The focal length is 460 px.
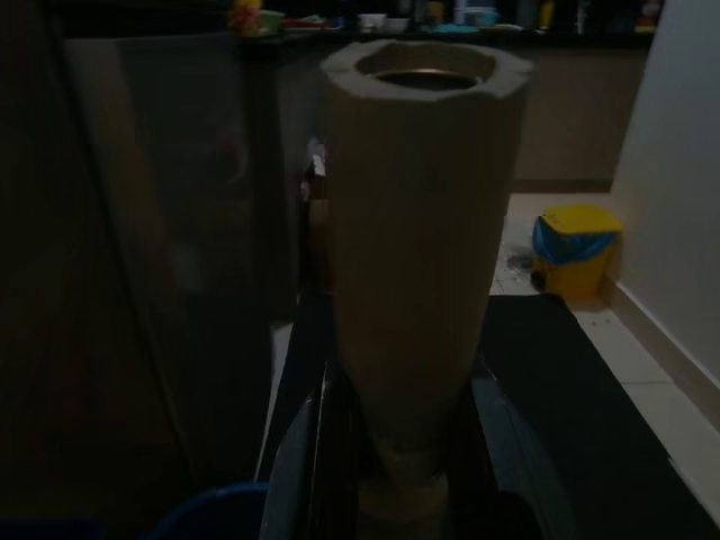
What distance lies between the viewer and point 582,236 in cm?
120.2

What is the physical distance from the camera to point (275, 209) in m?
1.004

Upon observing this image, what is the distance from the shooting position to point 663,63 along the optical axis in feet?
3.456

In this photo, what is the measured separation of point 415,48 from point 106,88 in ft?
1.186

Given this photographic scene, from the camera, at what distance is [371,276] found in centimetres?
6.5

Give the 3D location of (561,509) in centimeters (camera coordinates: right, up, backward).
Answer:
(2.9, -3.5, -6.5)

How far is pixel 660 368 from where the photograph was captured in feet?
3.426

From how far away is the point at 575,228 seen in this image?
1220 millimetres

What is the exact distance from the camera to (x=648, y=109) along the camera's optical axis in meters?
1.103

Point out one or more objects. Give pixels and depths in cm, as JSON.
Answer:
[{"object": "broom handle", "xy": [417, 225], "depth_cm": 6.0}]

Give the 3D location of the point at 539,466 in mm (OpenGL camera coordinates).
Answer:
(27, -31, -70)

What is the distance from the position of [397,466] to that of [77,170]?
39.8 cm

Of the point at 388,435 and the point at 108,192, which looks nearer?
the point at 388,435

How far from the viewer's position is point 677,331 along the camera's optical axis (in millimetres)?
1015

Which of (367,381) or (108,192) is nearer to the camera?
(367,381)

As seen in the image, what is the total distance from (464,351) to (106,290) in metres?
0.451

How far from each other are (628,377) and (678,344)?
4.99 inches

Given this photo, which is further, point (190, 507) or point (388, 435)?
point (190, 507)
